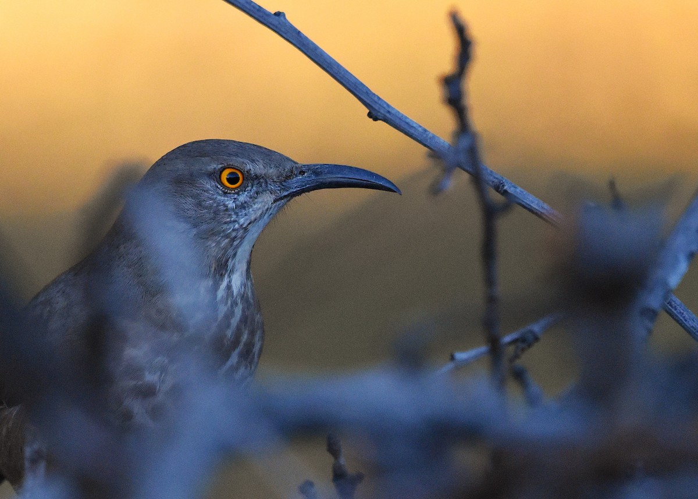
- Depth reading at pixel (674, 379)?
a: 102.7 centimetres
b: 30.4 centimetres
c: 55.9 centimetres
- b
- how far pixel (102, 205) from the thin twig located at (485, 198)
a: 11.1 centimetres
b: 22.7 centimetres
c: 7.7 centimetres
d: 15.8 centimetres
- a
- Distance from camera to the thin twig located at (485, 198): does it exceed 60 centimetres?
a: No
b: Yes
- a
